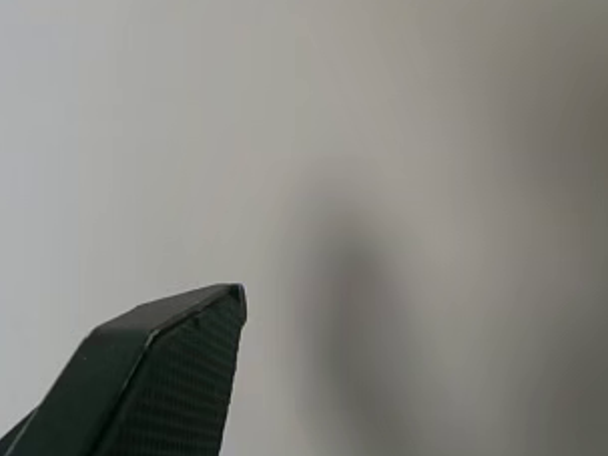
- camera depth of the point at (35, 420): 7cm
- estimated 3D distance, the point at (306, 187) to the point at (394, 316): 4cm
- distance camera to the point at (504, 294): 15cm
